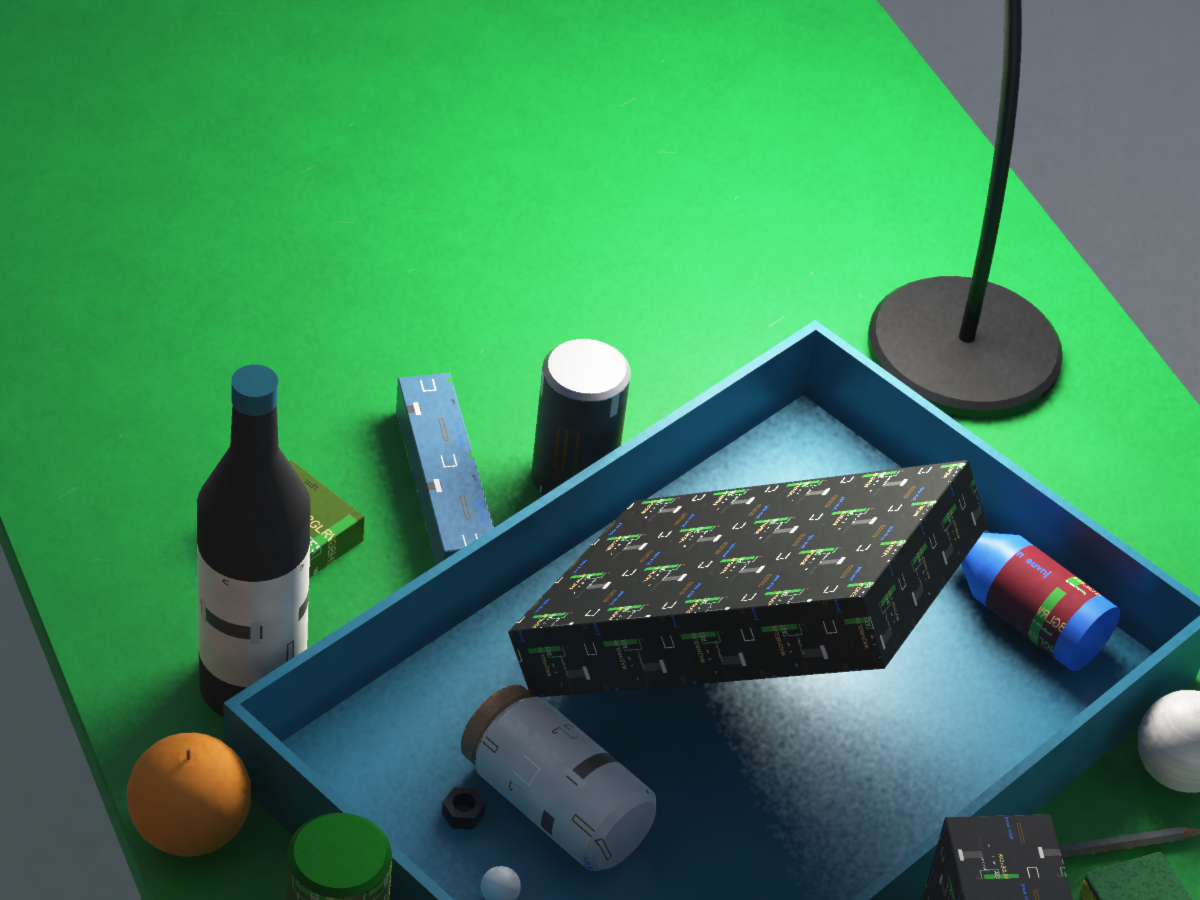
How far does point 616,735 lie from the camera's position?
2.07m

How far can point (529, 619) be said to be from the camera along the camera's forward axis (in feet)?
6.59

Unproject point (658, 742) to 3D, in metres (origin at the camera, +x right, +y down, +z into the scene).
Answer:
(0.042, 0.208, 2.073)

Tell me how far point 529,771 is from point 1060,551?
1.566 ft

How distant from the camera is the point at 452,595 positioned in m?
2.10

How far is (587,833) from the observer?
1945 mm

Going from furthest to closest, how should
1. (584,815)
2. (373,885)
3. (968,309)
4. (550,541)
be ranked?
(968,309) → (550,541) → (584,815) → (373,885)

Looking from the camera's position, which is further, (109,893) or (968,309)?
(109,893)

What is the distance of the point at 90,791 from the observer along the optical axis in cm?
314.8

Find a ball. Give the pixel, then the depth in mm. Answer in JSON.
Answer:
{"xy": [500, 884], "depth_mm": 1943}

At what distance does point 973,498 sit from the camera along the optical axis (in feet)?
6.66

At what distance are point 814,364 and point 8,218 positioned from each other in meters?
0.68

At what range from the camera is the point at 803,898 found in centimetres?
198.8

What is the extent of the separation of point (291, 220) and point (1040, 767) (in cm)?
81.6

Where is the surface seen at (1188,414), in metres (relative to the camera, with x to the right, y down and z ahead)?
(0.478, -0.029, 2.367)

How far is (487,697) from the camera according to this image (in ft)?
6.85

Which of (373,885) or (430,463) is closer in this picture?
(373,885)

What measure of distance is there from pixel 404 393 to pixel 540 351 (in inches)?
5.90
